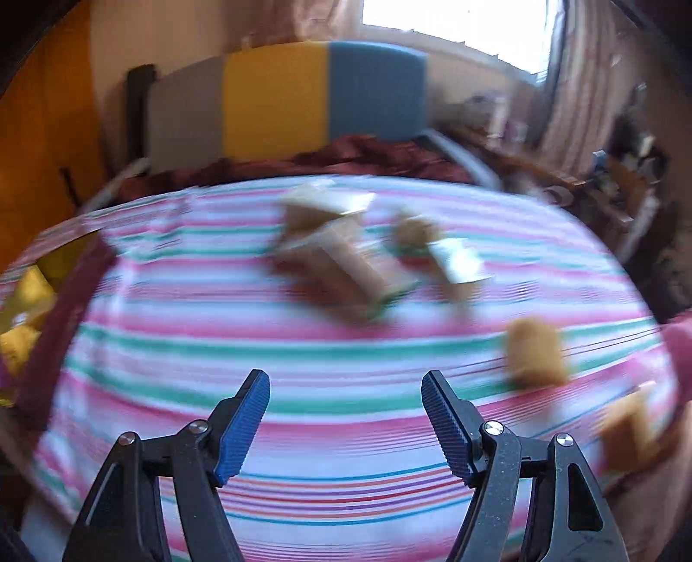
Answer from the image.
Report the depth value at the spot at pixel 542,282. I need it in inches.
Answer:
11.4 inches
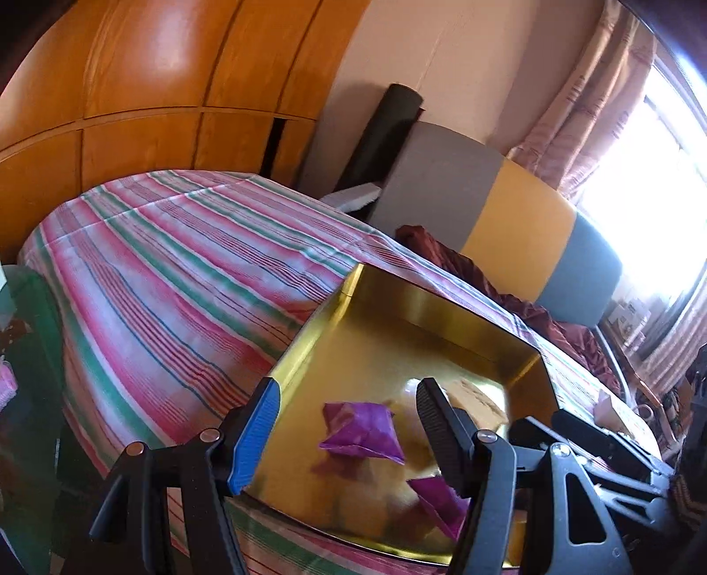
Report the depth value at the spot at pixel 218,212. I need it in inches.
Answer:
16.2 inches
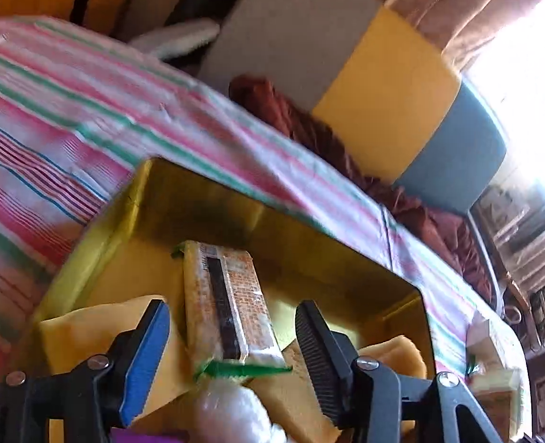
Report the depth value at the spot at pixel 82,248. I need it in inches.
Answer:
5.0 inches
